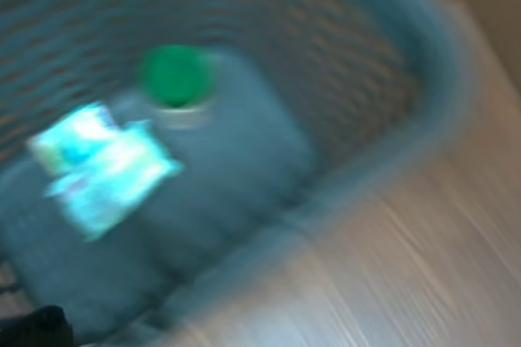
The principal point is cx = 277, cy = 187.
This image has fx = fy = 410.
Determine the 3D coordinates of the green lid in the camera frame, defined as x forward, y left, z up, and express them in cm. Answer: (42.8, 10.6, 12.5)
